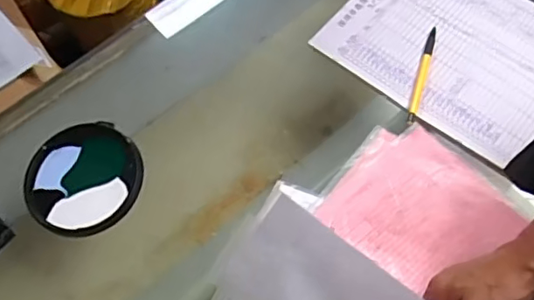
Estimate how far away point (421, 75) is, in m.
0.646
